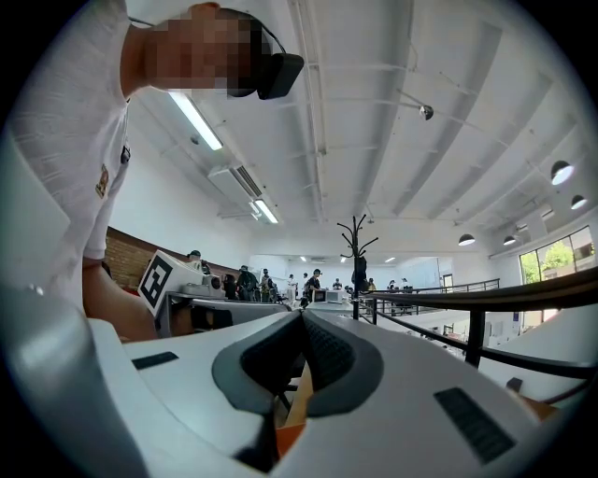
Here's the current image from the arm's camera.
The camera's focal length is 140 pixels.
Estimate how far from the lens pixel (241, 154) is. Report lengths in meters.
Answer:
approx. 2.88 metres
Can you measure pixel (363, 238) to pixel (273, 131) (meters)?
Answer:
approx. 4.77 metres
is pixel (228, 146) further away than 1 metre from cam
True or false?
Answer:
true
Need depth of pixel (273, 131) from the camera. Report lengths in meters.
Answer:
approx. 2.43 metres
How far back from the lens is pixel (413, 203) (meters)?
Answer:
approx. 4.37 metres
